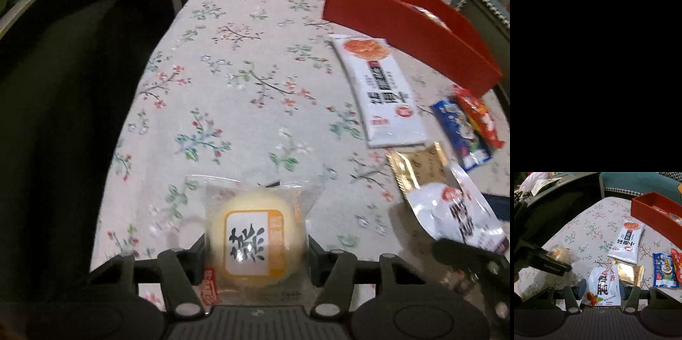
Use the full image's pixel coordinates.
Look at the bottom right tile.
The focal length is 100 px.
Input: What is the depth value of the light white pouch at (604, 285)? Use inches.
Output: 5.1 inches
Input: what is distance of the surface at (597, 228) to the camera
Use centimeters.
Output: 30.4 centimeters
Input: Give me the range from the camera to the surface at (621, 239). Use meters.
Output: 0.244 meters
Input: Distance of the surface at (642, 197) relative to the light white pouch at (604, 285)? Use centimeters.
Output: 33.4 centimeters
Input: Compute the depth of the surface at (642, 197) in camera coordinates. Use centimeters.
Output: 27.9 centimeters
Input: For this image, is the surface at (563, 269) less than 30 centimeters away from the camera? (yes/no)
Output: Yes
